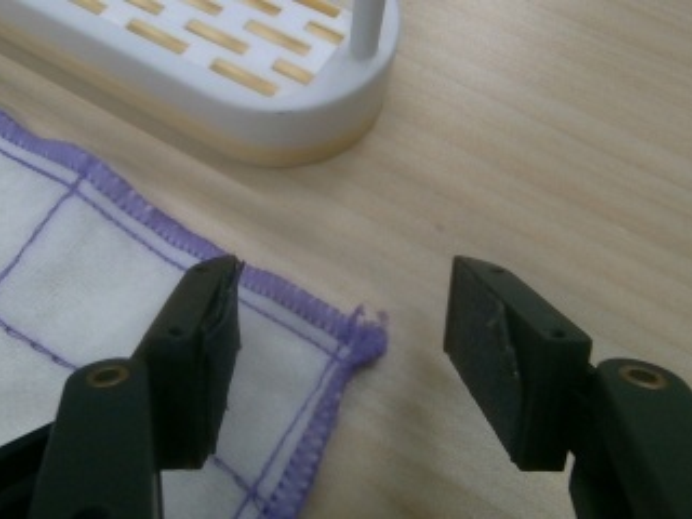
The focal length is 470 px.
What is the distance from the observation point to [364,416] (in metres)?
0.11

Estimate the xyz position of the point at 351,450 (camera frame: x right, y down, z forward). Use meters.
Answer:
(0.001, 0.045, 0.111)

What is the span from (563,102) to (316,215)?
0.290 ft

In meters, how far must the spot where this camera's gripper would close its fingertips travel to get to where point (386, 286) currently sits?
0.02

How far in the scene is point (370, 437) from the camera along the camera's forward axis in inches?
4.43

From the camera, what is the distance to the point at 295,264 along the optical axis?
0.416 feet

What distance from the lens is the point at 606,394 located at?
0.07 metres

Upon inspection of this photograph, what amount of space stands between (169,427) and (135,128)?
103mm

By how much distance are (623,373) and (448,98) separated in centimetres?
10.7

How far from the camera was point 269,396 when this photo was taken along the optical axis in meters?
0.11

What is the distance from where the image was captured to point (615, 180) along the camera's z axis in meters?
0.15

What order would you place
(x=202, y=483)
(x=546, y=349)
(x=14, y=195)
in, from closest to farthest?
(x=546, y=349) → (x=202, y=483) → (x=14, y=195)

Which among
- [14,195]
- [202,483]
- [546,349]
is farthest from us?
[14,195]

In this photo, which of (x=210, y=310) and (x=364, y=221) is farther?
(x=364, y=221)

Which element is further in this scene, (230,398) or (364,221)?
(364,221)

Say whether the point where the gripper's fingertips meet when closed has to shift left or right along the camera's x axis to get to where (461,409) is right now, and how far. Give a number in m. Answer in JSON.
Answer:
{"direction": "right", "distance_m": 0.030}

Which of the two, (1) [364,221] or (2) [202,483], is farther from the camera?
(1) [364,221]

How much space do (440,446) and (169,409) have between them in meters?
0.07

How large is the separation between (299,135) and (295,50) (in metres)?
0.03

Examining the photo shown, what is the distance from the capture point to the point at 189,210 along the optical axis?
0.13 meters

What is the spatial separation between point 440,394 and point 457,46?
0.11 meters

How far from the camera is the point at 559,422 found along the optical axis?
2.92 inches

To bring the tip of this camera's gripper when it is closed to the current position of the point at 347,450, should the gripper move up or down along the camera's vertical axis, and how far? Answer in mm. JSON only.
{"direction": "down", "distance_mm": 37}

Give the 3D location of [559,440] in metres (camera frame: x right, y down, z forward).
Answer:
(0.032, 0.028, 0.075)

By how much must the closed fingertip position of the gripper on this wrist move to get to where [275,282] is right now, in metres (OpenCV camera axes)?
(-0.016, -0.003, 0.011)

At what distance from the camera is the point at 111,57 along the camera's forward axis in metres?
0.12

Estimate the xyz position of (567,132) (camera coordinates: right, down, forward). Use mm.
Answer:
(68, -39, 152)
